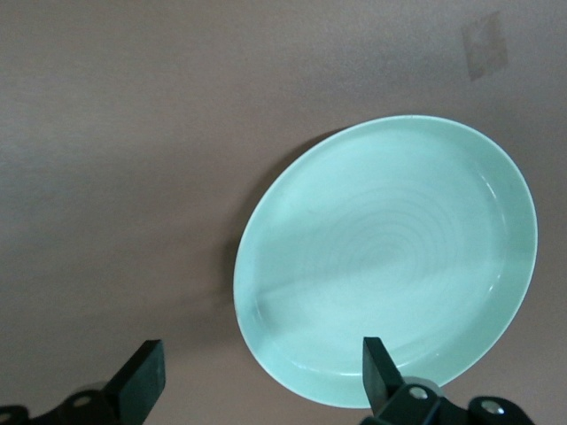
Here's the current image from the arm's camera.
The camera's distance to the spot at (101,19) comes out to 156 millimetres.
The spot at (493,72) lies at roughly 192 millimetres from the camera.
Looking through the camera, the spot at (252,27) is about 166 millimetres away.
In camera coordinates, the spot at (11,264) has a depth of 181 millimetres.
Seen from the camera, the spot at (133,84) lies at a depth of 165 millimetres.
